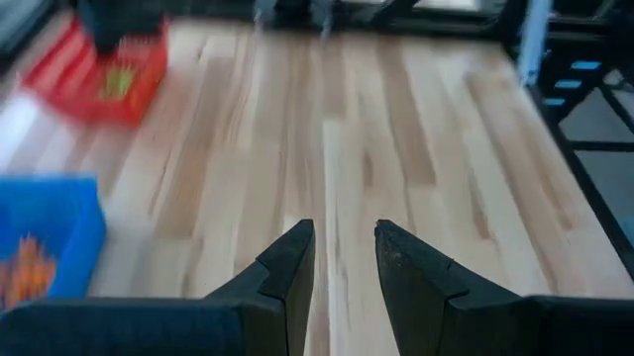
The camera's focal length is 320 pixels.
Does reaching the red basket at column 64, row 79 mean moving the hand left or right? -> Left.
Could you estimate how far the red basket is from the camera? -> 38.0 cm.
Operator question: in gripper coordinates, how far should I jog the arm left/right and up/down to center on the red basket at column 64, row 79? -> Left by 31.6 cm and up by 4.0 cm.
